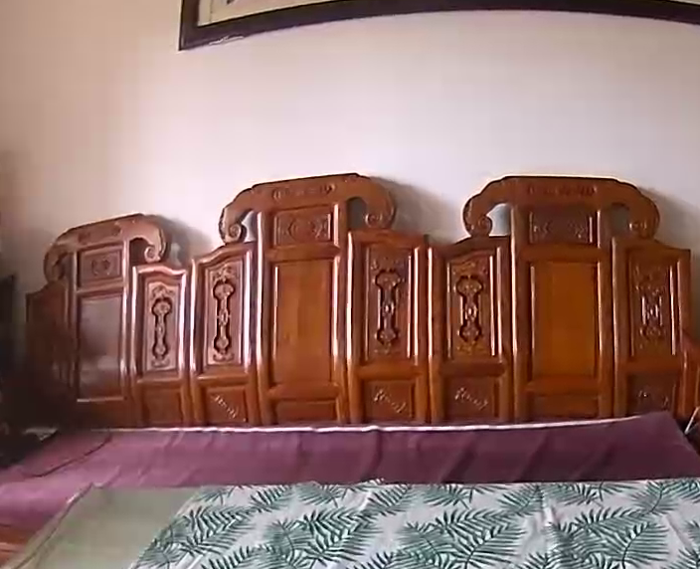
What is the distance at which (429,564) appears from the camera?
72.4 cm

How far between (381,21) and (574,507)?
56.51 inches

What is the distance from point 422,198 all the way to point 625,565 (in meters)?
1.21

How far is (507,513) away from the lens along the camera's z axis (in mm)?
832

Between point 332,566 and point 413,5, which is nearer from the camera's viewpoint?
point 332,566

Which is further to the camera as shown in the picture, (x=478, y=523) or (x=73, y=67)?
(x=73, y=67)

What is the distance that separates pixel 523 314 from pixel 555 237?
228 millimetres

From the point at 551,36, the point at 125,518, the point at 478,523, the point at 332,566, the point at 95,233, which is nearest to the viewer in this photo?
the point at 332,566

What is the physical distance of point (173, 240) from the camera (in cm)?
189.0

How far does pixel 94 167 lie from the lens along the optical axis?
194.5 cm

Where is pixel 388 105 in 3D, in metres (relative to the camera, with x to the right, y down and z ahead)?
(0.083, -0.512, 1.705)

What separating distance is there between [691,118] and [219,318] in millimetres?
1450

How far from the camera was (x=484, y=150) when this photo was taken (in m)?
1.65

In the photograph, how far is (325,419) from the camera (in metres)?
1.67

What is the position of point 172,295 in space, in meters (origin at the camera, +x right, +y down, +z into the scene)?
(-0.546, 0.009, 1.840)

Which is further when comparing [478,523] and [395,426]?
[395,426]

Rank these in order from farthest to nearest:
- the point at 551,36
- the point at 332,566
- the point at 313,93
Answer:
the point at 313,93
the point at 551,36
the point at 332,566

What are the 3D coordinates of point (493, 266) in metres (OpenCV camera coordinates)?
(0.377, -0.053, 1.607)

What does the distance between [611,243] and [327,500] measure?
1.04m

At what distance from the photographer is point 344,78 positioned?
1.73 metres

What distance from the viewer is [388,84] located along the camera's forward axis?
1.70m

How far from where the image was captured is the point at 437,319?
5.330 ft

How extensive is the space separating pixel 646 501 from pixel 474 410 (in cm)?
77.3
